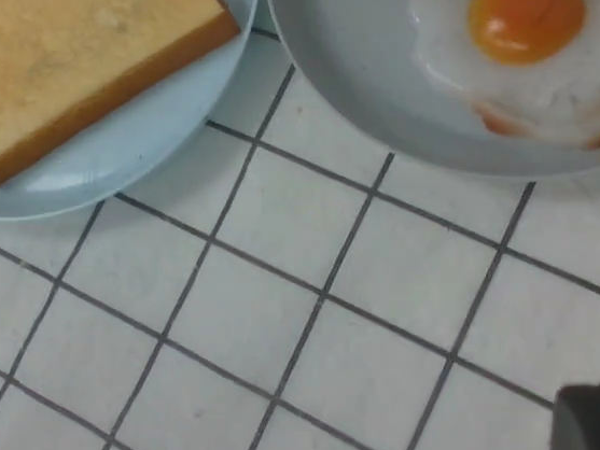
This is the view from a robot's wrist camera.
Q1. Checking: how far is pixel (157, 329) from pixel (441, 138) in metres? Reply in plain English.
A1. A straight line from pixel (157, 329) to pixel (441, 138) would be 0.123 m long.

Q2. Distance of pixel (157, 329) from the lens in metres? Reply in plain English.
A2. Pixel (157, 329) lies at roughly 0.357 m from the camera.

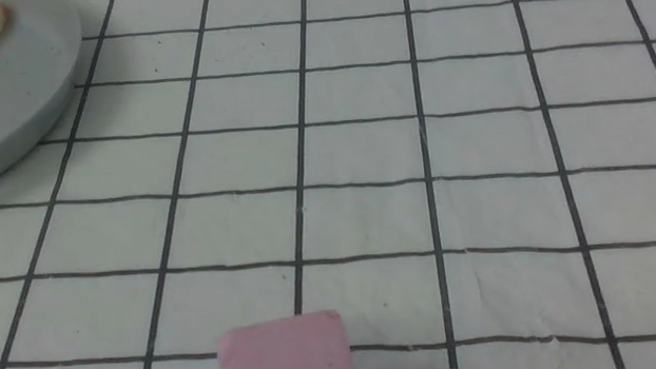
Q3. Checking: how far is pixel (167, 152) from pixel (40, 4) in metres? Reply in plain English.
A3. A straight line from pixel (167, 152) to pixel (40, 4) would be 0.128 m long.

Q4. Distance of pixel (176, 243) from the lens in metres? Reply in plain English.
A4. Pixel (176, 243) lies at roughly 0.343 m from the camera.

